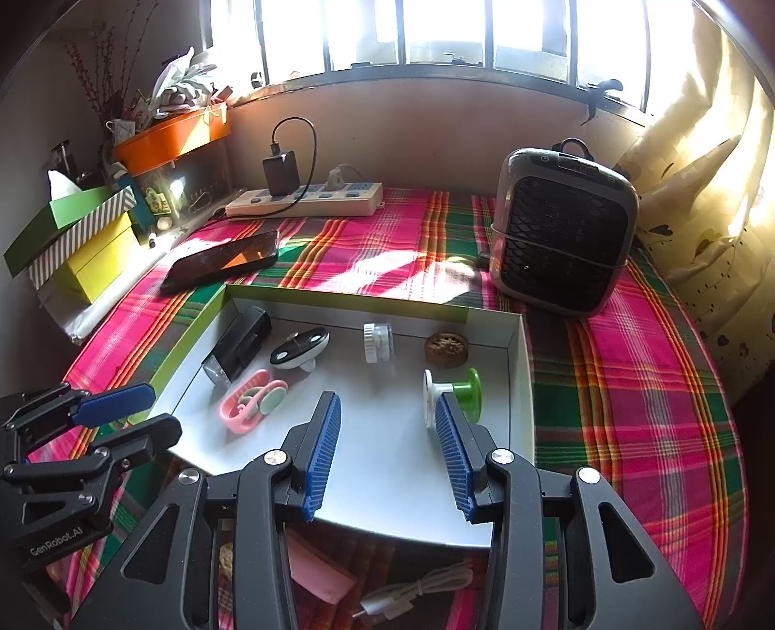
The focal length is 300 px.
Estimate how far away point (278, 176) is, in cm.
39.0
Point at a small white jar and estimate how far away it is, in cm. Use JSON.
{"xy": [378, 342], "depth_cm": 19.3}
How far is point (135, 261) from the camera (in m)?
0.380
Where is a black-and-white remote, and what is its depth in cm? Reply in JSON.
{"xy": [299, 348], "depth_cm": 19.5}
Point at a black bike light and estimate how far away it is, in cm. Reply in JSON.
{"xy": [240, 347], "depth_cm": 19.7}
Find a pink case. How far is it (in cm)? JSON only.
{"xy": [317, 567], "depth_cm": 10.1}
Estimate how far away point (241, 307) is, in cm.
24.8
